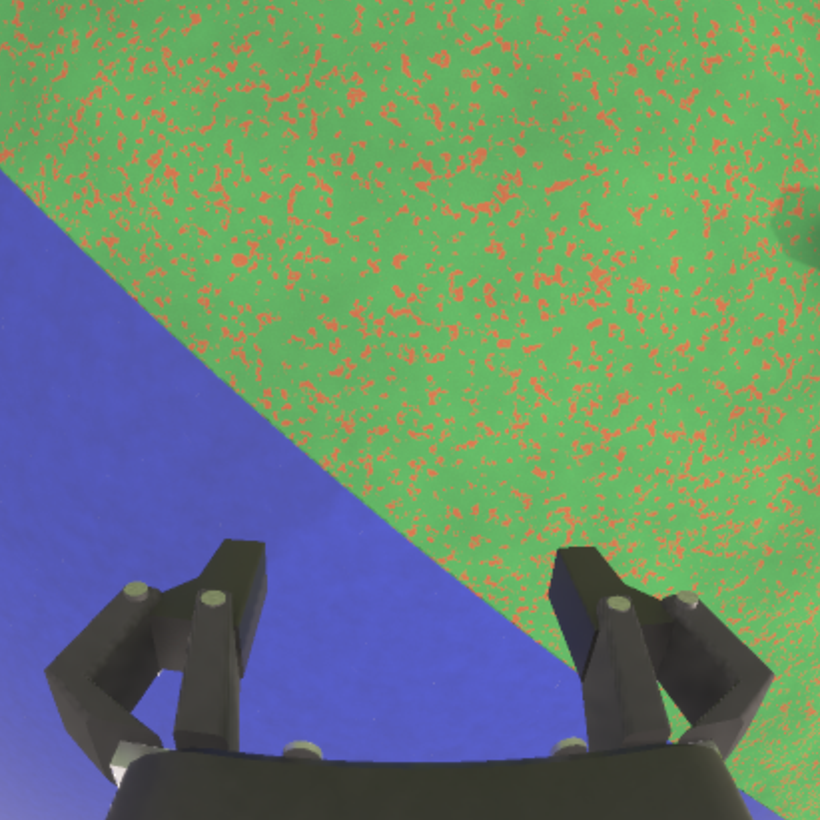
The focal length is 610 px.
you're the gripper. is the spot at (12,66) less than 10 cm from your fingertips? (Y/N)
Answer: N.
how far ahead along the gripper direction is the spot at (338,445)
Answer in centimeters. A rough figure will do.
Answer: Close to 11 cm.
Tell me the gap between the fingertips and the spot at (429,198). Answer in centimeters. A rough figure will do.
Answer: 13 cm away.
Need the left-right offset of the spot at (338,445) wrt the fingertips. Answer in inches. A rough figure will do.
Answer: Should be 1 in to the left.
